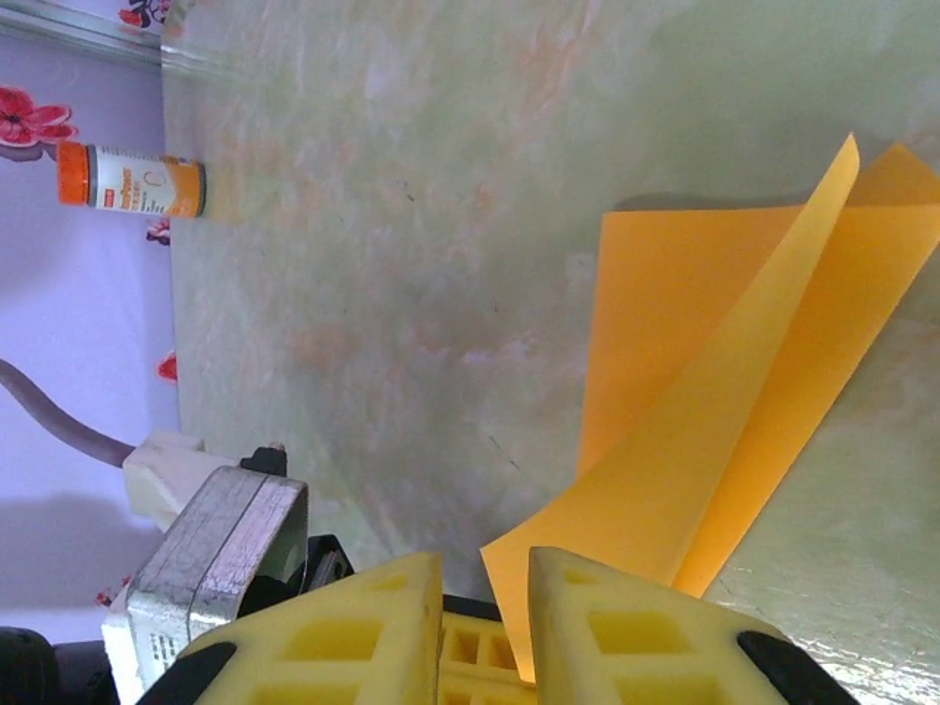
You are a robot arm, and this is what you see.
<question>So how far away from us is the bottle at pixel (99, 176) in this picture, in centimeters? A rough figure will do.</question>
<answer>46 cm.</answer>
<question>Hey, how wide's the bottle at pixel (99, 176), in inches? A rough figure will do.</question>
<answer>I'd say 2 in.</answer>
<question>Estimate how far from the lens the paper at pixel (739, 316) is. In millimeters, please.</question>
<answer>Around 133 mm.</answer>
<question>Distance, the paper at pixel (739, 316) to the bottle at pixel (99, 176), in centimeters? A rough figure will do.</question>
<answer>About 52 cm, straight-line.</answer>
